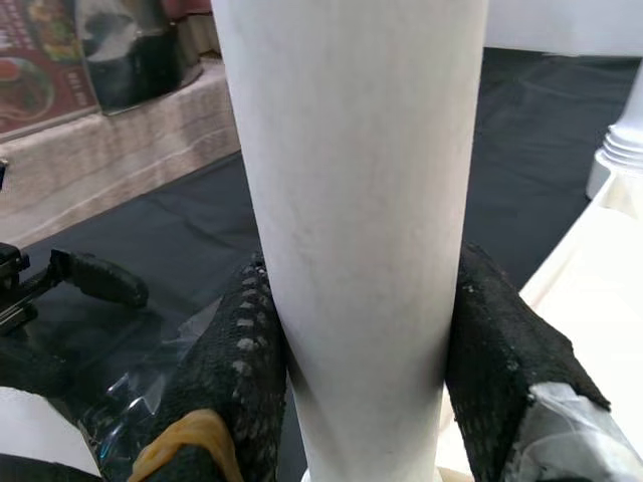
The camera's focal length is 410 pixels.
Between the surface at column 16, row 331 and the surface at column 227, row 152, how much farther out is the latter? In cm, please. approximately 60.8 centimeters
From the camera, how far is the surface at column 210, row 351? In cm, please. approximately 6.2 centimeters
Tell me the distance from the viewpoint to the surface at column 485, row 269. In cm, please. approximately 7.5 centimeters
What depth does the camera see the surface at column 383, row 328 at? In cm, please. approximately 6.5 centimeters
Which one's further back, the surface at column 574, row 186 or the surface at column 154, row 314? the surface at column 574, row 186
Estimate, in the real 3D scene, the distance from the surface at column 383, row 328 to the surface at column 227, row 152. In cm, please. approximately 84.9 centimeters
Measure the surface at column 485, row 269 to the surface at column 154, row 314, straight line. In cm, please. approximately 28.5 centimeters
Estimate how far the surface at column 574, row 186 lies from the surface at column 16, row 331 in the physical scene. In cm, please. approximately 45.9 centimeters
